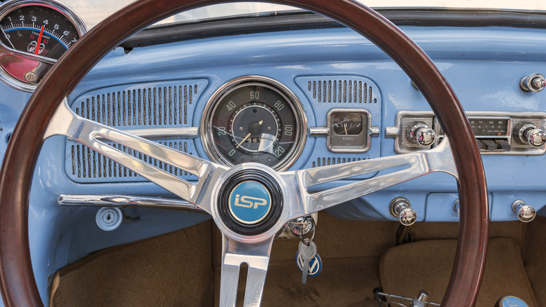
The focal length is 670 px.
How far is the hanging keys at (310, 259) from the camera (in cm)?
72.0
